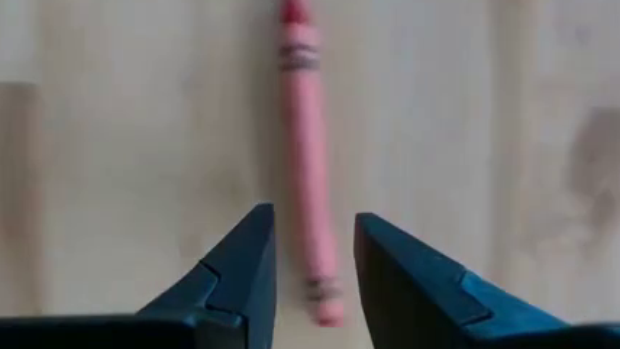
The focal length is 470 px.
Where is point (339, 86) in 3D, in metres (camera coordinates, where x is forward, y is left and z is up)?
(0.126, -0.008, 0.024)

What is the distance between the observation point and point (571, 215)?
0.138 m

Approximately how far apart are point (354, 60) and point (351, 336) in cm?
7.8

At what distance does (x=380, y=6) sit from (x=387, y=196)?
5.1 cm

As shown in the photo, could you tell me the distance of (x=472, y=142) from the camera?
0.132m

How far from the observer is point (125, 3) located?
0.386ft

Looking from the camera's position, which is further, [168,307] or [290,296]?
[290,296]

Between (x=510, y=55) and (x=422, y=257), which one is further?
(x=510, y=55)

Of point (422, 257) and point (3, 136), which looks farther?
point (3, 136)

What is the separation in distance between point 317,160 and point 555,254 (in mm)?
74

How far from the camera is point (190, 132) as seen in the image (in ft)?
0.410

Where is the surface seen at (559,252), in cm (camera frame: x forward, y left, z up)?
(14.0, -7.1, -2.2)

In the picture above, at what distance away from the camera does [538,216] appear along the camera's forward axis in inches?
5.40

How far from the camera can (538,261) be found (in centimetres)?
14.0

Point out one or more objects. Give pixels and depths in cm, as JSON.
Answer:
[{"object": "red crayon", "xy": [307, 148], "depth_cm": 12.7}]

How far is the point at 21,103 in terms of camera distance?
0.120 metres

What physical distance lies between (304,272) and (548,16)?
96 mm

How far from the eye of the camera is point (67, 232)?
127 millimetres
